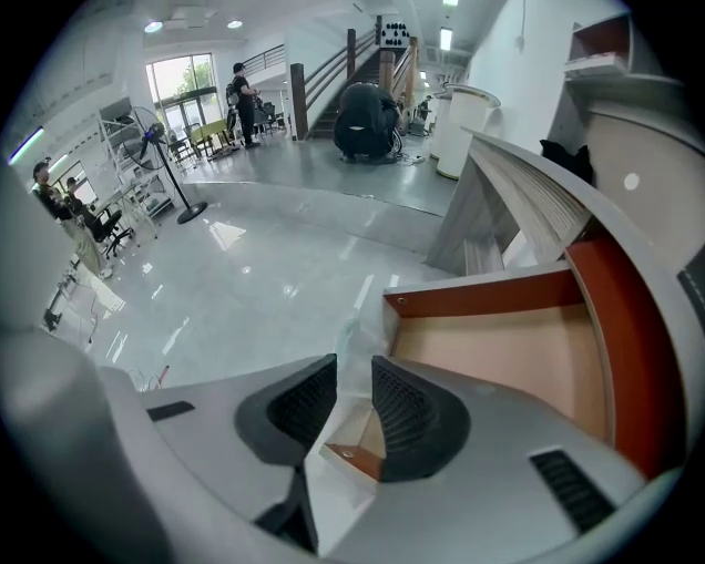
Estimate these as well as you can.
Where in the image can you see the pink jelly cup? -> I don't see a pink jelly cup.
What is the depth value of point (409, 236)? Tell me briefly. -> Maybe 37.5 in.
Locate the open drawer and estimate the distance from the camera (inches). -> (486, 296), 5.8 in
how far point (230, 223) from point (370, 215)
Tell me briefly. -> About 48.2 in apart.
